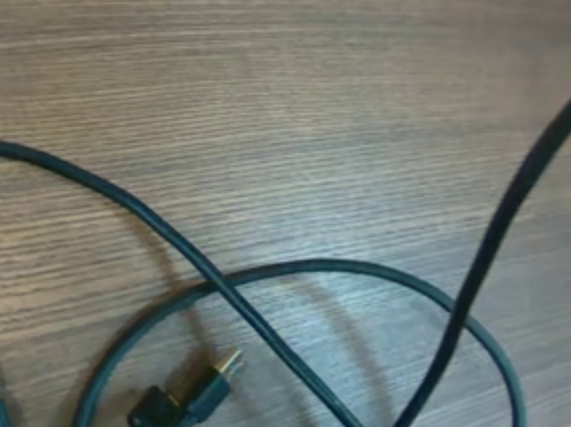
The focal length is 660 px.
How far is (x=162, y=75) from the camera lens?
0.271m

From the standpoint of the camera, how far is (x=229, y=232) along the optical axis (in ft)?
0.907

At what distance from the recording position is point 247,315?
0.873 ft

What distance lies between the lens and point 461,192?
0.368m

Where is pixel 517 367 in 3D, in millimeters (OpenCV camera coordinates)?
(121, 83, 372)

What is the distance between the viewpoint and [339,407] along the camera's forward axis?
28.7 cm

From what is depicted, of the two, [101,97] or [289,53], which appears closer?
[101,97]

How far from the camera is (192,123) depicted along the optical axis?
0.276 meters

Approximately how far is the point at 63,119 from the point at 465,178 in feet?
0.726

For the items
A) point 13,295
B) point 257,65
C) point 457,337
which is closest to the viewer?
point 13,295

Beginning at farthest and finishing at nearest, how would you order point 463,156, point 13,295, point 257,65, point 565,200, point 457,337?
point 565,200 > point 463,156 > point 457,337 > point 257,65 > point 13,295

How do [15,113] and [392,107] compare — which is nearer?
[15,113]

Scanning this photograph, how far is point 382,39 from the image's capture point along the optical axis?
353 millimetres

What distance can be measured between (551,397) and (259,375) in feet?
0.638

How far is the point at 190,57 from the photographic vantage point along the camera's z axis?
0.921ft

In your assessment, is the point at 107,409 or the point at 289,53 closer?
the point at 107,409

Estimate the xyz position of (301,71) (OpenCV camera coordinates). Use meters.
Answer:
(0.006, -0.066, 0.317)

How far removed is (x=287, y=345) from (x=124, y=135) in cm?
11.0

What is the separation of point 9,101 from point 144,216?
0.216 ft

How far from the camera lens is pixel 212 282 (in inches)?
10.21

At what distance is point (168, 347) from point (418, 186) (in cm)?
16.3

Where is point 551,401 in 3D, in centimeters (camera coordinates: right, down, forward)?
(14.4, 10.5, 38.4)

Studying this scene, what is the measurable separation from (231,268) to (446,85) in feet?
0.572
